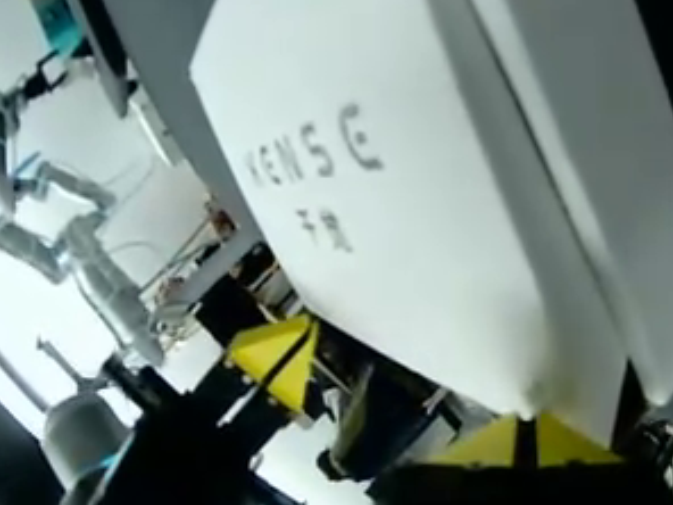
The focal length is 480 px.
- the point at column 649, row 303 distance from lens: 81 mm
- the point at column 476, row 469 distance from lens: 75 mm
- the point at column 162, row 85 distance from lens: 553 mm
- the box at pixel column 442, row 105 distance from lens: 72 mm
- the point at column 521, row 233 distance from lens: 75 mm
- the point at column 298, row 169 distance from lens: 147 mm
